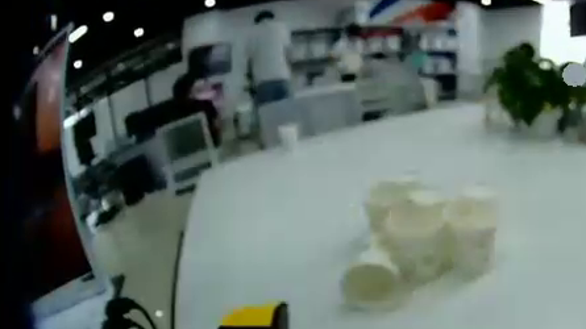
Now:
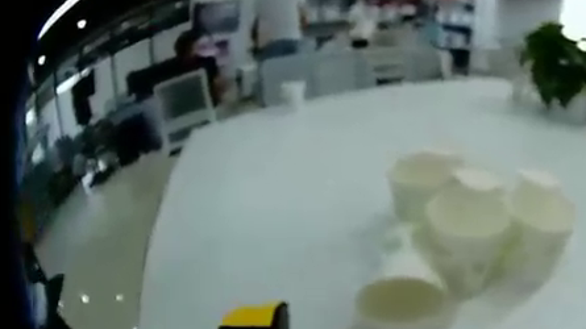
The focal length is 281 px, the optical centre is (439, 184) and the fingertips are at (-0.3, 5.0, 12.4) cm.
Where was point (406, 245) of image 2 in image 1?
[372, 246]
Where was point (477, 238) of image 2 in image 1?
[418, 238]
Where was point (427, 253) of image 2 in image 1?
[388, 251]
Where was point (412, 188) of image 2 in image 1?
[378, 208]
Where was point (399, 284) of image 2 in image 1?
[367, 269]
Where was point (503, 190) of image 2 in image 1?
[445, 203]
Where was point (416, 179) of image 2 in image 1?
[380, 202]
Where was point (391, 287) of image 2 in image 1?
[362, 271]
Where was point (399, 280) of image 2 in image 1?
[367, 266]
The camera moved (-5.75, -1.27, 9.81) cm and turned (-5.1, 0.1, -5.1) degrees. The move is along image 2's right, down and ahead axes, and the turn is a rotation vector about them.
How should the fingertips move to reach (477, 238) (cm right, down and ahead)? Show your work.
Same point in image 1: (418, 238)
Lens distortion: small
With the camera's turn undone = (418, 238) rotated by (5.1, -0.1, 5.1) degrees = (414, 210)
Disparity in x = 414 − 477 = -63 px
Pixels from centre = 414 − 439 = -25 px
Depth = (focal length × move right − pixels from centre × move ahead) ÷ disparity = (281 × (-5.75) − (-25) × 9.81) ÷ (-63) = (-1615.75 − (-245.25)) ÷ (-63) = -1370.5 ÷ (-63) = 21.8 cm
Right of the camera = (x − centre x) × depth ÷ focal length = (477 − 439) × 21.8 ÷ 281 = 2.9 cm
Down from the camera = (y − centre y) × depth ÷ focal length = (238 − 184) × 21.8 ÷ 281 = 4.2 cm
From the fingertips = (right, down, depth) − fingertips = (2.9, 4.2, 21.8) − (-0.3, 5.0, 12.4) = (3.2, -0.8, 9.4) cm
Between the fingers? no
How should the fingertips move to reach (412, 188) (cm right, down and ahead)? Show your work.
Same point in image 1: (378, 208)
Lens distortion: too large to triangulate
Depth by eye ≈ 27.8 cm
Right of the camera = (x − centre x) × depth ÷ focal length = (412 − 439) × 27.8 ÷ 281 = -2.7 cm
Down from the camera = (y − centre y) × depth ÷ focal length = (188 − 184) × 27.8 ÷ 281 = 0.4 cm
From the fingertips = (right, down, depth) − fingertips = (-2.7, 0.4, 27.8) − (-0.3, 5.0, 12.4) = (-2.4, -4.6, 15.4) cm
Between the fingers? no
